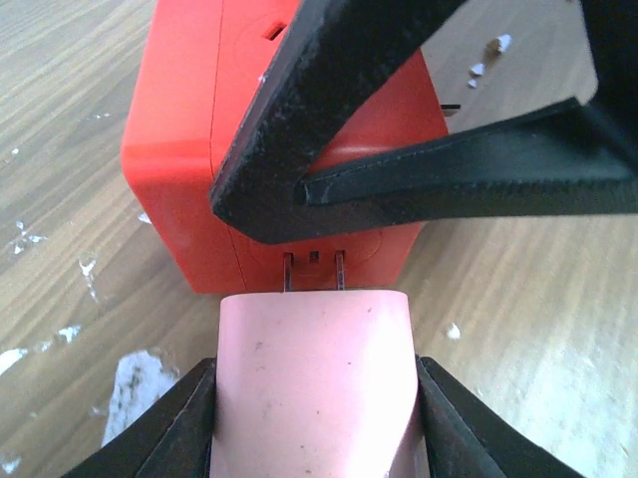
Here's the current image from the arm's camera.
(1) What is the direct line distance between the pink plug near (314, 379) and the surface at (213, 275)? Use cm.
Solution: 4.2 centimeters
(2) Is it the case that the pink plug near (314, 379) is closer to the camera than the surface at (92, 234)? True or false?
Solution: True
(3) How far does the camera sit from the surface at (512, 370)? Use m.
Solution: 0.105 meters
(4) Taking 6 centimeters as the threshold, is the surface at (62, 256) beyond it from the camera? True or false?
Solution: True
